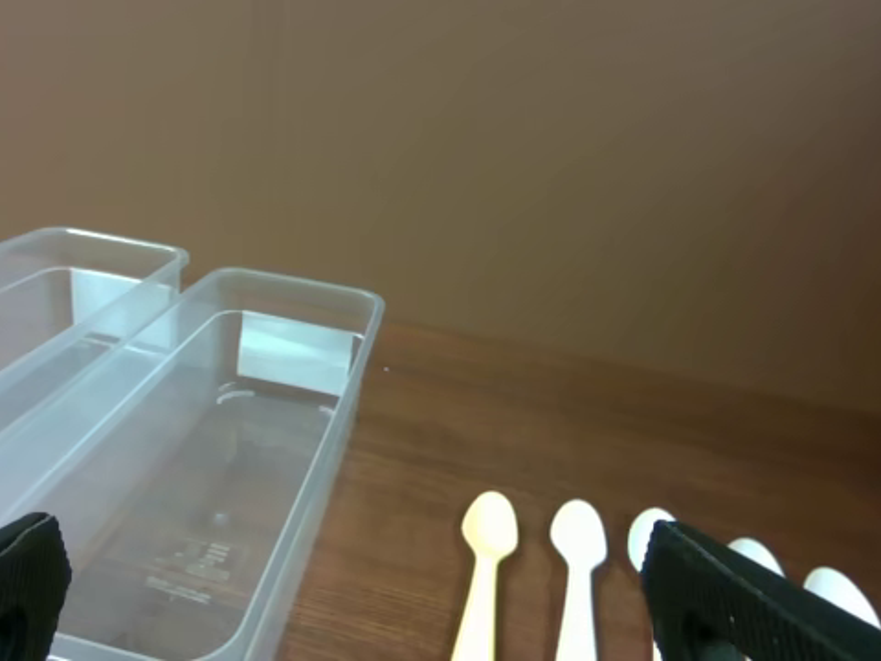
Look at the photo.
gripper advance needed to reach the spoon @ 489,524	20.5 centimeters
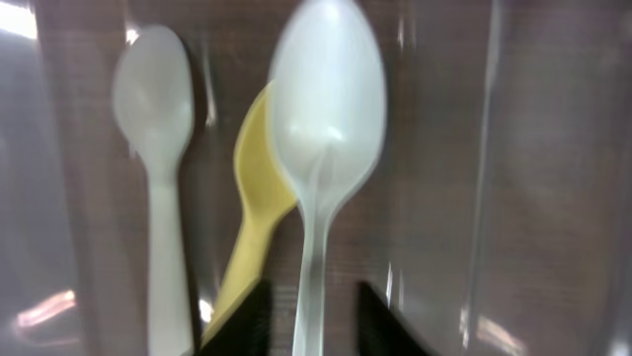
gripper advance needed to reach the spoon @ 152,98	5.8 centimeters
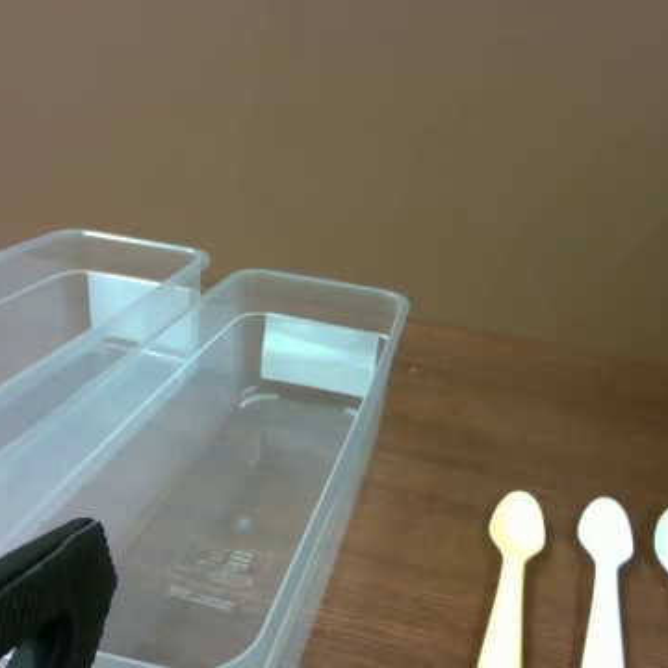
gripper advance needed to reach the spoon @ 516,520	21.2 centimeters
